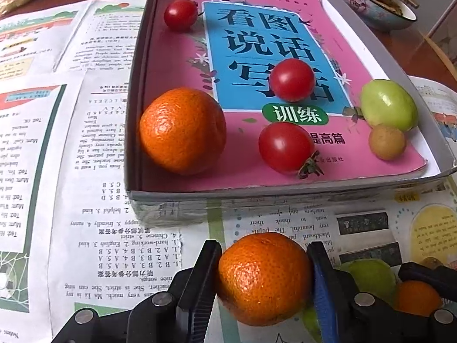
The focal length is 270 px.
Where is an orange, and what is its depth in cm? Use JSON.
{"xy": [183, 125], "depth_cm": 10.7}
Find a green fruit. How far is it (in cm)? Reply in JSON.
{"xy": [386, 103], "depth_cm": 17.9}
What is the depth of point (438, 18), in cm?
116.5
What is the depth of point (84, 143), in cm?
13.8
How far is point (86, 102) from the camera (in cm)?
15.1
